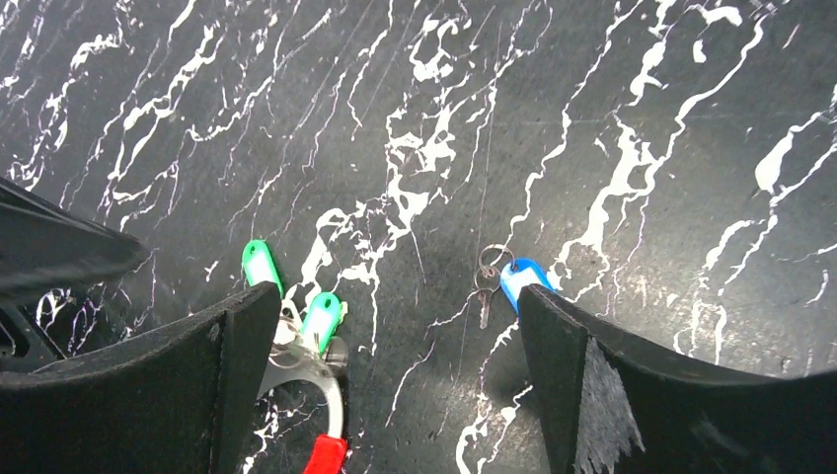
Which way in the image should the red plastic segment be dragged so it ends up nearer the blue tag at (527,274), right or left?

right

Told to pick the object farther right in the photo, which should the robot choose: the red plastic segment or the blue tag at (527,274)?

the blue tag

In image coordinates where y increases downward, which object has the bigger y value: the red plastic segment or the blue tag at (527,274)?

the red plastic segment

